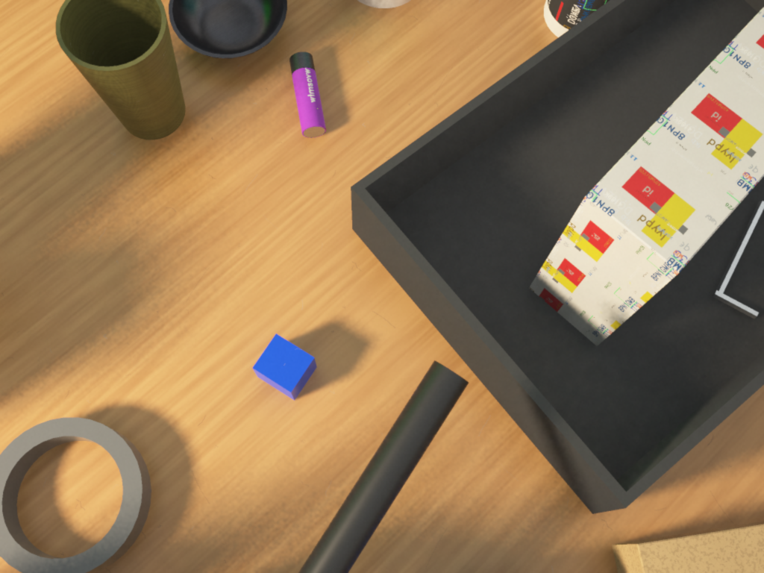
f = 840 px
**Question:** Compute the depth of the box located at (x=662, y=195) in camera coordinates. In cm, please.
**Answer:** 45.0

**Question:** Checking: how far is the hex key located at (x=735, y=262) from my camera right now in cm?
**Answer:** 60.8

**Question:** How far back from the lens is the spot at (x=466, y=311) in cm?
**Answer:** 52.3

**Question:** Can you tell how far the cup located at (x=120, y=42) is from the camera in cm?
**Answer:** 59.9

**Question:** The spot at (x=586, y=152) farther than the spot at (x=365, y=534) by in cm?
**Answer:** 20.4

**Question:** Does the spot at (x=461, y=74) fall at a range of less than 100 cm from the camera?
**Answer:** Yes.

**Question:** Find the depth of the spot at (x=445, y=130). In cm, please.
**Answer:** 56.2

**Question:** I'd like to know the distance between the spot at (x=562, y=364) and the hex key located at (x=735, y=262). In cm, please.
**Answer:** 14.9

